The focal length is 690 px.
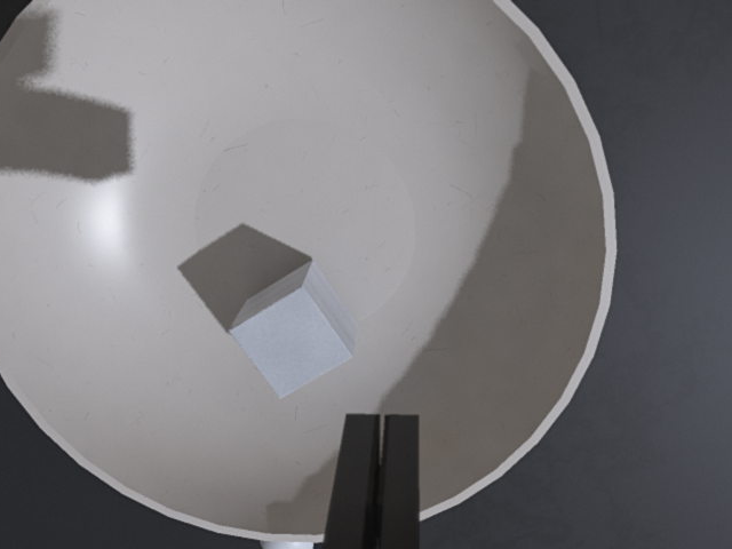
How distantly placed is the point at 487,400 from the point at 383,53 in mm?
119

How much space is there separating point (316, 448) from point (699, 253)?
154 mm

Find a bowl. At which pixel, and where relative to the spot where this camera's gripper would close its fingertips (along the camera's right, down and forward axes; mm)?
(257, 178), offset (-40, -69, 99)

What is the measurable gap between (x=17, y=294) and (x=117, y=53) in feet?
0.267

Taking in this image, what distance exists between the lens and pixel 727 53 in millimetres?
221

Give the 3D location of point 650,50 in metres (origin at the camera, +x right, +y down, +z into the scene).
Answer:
(0.093, -0.073, 0.223)

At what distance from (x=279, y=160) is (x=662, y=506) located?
0.667 feet

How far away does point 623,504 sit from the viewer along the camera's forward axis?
10.90 inches

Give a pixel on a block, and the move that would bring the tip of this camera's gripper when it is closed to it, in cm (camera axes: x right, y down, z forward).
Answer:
[295, 329], offset (-2.6, -1.9, 8.4)

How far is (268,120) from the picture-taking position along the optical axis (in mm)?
232

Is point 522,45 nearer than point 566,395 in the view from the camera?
Yes

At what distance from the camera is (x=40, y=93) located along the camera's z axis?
0.674ft

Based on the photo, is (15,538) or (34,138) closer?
(34,138)

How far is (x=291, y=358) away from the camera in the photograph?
22.6 cm

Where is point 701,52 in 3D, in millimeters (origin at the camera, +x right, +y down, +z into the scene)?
(109, -72, 222)

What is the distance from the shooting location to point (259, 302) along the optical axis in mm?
235

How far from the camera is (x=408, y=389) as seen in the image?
0.822 feet

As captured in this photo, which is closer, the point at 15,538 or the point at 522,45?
the point at 522,45

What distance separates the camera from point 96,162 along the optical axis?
0.228m
